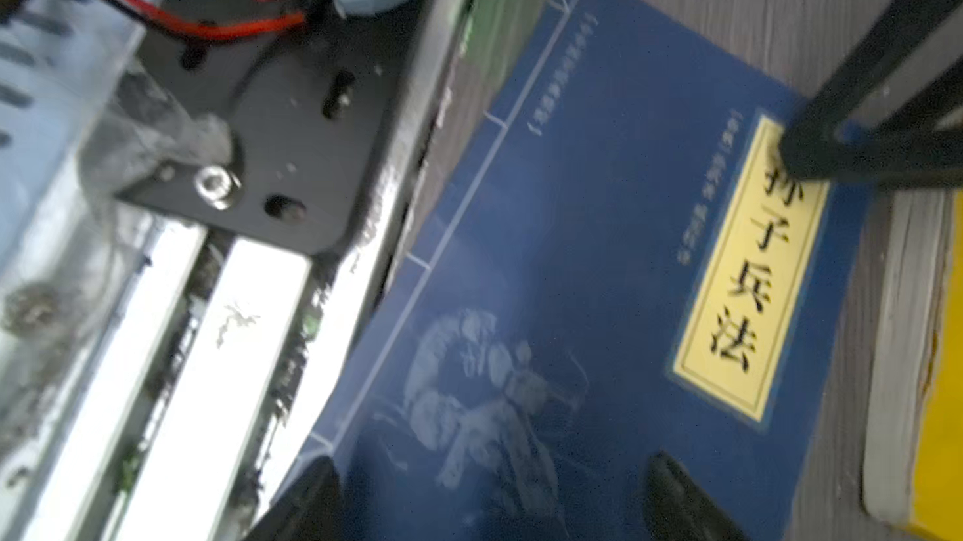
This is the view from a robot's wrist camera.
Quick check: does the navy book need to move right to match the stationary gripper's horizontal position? Nope.
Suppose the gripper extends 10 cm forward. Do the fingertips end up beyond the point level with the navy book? Yep.
